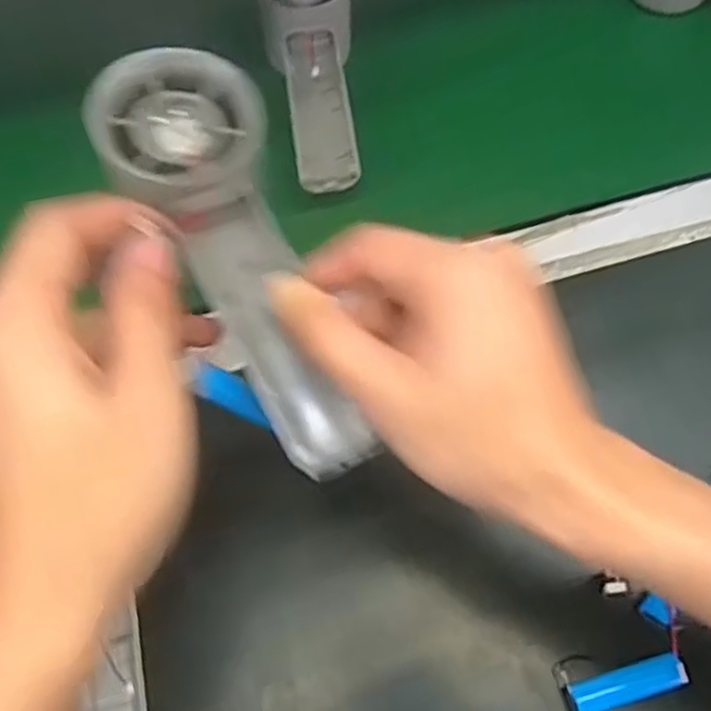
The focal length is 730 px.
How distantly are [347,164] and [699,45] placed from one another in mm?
319

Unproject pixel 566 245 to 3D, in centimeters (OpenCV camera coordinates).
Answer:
(12.0, -6.2, 41.5)

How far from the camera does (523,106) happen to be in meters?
0.64

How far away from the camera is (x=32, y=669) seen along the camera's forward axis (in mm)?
196

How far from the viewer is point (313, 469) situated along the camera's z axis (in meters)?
0.24

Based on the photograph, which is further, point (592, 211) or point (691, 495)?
point (592, 211)

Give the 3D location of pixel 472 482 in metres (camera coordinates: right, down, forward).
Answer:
(0.038, 0.041, 0.233)

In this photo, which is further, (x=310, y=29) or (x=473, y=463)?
(x=310, y=29)

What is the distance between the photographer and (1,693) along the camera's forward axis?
19.3cm

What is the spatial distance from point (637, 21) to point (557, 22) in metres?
0.07

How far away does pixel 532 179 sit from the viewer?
0.66 meters

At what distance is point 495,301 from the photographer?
0.23 metres

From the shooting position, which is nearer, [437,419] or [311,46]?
[437,419]

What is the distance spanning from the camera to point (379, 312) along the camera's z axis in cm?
26.3

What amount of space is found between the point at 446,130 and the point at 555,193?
0.376 feet

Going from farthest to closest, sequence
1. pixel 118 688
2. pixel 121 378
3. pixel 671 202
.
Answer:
1. pixel 671 202
2. pixel 118 688
3. pixel 121 378

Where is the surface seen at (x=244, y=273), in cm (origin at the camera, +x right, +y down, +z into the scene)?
(-4.1, -3.0, 27.4)

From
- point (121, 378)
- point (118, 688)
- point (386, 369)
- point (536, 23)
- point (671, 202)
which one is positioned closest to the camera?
point (121, 378)

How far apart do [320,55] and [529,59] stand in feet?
0.81

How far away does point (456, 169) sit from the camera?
68.4 centimetres

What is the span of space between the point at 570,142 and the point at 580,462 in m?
0.46

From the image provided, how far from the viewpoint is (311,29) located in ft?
1.47

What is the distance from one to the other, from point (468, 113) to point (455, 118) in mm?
13
